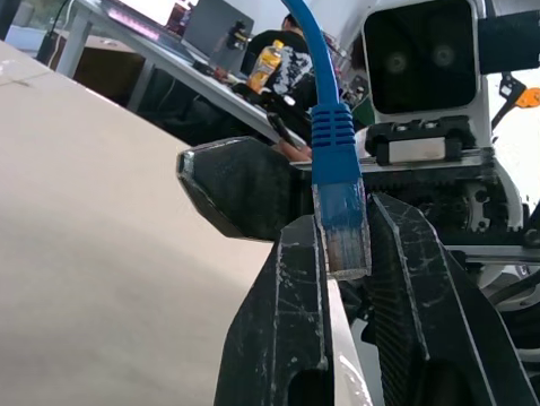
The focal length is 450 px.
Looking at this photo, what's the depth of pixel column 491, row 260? about 5.1in
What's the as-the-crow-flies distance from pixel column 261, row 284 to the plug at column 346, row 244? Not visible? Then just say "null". about 1.0in
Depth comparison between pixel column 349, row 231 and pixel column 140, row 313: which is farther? pixel column 140, row 313
